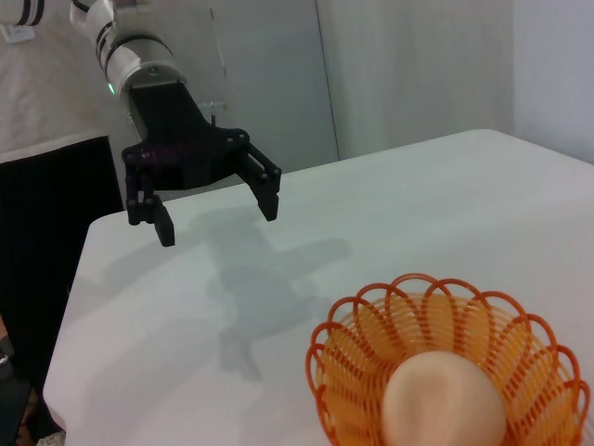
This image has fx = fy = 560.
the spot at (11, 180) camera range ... 1138 millimeters
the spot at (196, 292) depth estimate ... 527 millimeters
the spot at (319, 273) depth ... 528 millimeters
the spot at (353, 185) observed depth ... 727 millimeters
